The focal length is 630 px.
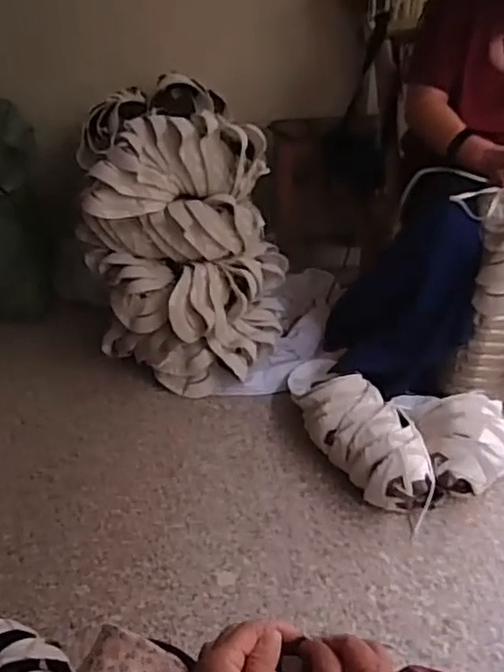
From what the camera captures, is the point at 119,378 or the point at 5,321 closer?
the point at 119,378

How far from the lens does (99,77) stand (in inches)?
89.54

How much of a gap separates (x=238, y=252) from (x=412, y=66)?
22.86 inches

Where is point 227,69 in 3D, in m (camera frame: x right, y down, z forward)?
(-0.088, -0.854, 2.133)

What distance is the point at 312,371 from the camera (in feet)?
4.977

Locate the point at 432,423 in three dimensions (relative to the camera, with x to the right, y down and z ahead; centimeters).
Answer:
(33.9, 17.2, 123.7)

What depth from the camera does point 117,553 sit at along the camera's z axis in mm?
1091

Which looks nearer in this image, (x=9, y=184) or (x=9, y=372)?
(x=9, y=372)

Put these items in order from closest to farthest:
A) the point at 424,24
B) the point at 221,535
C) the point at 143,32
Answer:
the point at 221,535 → the point at 424,24 → the point at 143,32

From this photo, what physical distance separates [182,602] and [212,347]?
2.052 feet

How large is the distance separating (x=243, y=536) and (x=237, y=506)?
0.073 m

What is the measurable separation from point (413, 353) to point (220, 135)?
2.073 ft

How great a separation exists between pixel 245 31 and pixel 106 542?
1.658 metres

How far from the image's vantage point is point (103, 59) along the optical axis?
2.245m

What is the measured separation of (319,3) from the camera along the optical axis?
1.998 metres

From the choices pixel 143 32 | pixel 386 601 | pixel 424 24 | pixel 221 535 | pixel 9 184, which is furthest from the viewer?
pixel 143 32

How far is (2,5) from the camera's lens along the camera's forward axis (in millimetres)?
2133

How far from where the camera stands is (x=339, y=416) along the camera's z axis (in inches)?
48.51

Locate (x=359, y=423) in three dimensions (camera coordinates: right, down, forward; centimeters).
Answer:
(19.9, 16.9, 120.5)

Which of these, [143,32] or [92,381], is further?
[143,32]

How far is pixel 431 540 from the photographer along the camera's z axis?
111.3cm

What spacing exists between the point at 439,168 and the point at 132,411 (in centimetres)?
86.3

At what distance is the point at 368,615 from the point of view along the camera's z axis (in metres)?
1.005
